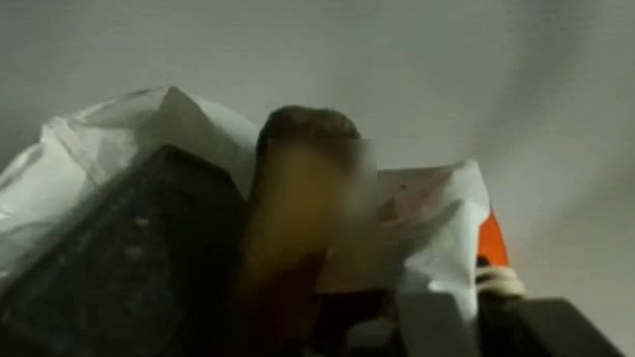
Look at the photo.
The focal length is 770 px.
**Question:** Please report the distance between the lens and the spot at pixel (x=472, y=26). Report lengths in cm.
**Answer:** It's about 34 centimetres away.

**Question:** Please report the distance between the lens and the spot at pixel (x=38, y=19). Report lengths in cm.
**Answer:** It's about 43 centimetres away.

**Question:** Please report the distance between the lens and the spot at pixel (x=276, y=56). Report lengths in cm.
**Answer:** It's about 38 centimetres away.

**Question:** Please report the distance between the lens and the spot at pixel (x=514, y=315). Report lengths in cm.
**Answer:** It's about 14 centimetres away.

